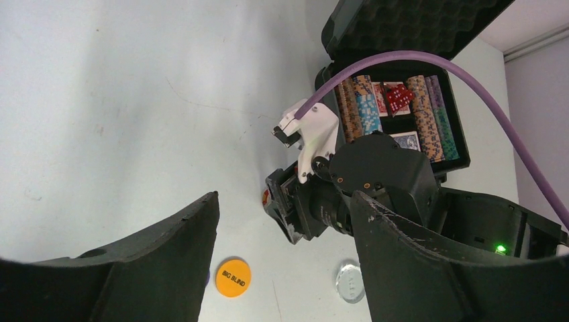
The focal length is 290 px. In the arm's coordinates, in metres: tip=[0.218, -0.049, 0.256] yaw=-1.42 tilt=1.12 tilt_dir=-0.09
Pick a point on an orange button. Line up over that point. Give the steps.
Orange button: pixel (233, 272)
Where the gripper would land: (197, 210)
Offset right in the image ≈ 0.051 m
Offset up in the image ≈ -0.080 m
Image right, in the arm's axes = (cos(yaw), sin(yaw)) = (cos(-1.42), sin(-1.42)) = (0.150, -0.989)
Image up, in the arm's axes = (-sin(yaw), cos(yaw)) = (0.989, 0.150)
Move = offset right · image right + offset up · image up = 0.051 · (0.150, -0.989) + (-0.080) · (0.989, 0.150) = (-0.071, -0.062) m
New position = tip + move = (0.218, -0.049) + (-0.071, -0.062) = (0.147, -0.111) m
Length of the move = √((-0.071)² + (-0.062)²) = 0.094 m
Already lined up (within 0.02 m)? 0.094 ≥ 0.02, so no
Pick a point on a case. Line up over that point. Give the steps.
Case: pixel (372, 27)
Where the gripper would land: (197, 210)
Offset right in the image ≈ 0.226 m
Offset up in the image ≈ 0.273 m
Image right, in the arm's axes = (cos(yaw), sin(yaw)) = (cos(-1.42), sin(-1.42)) = (0.150, -0.989)
Image up, in the arm's axes = (-sin(yaw), cos(yaw)) = (0.989, 0.150)
Move = offset right · image right + offset up · image up = 0.226 · (0.150, -0.989) + 0.273 · (0.989, 0.150) = (0.304, -0.183) m
New position = tip + move = (0.218, -0.049) + (0.304, -0.183) = (0.522, -0.232) m
Length of the move = √(0.304² + (-0.183)²) = 0.355 m
Already lined up (within 0.02 m)? 0.355 ≥ 0.02, so no
